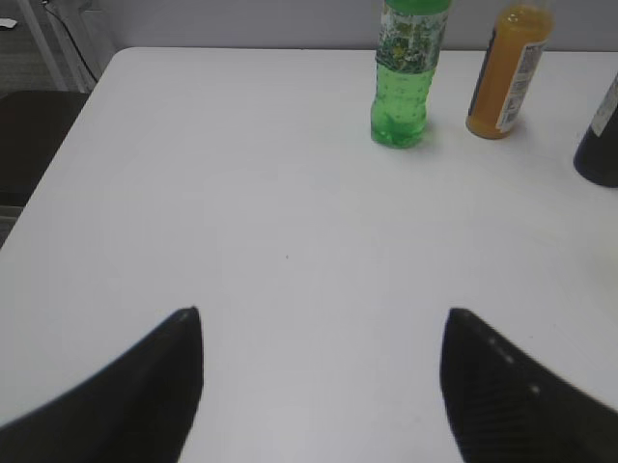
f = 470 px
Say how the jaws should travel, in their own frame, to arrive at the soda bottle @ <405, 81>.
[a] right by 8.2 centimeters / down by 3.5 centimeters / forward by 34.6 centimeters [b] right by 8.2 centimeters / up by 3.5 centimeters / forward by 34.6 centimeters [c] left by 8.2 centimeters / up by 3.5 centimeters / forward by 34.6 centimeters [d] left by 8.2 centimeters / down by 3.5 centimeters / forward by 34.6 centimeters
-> b
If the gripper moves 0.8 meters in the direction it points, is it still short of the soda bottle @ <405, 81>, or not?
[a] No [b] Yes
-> a
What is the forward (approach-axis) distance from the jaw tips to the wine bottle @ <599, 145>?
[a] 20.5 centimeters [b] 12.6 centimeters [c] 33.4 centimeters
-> c
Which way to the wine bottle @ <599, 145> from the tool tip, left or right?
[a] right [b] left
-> a
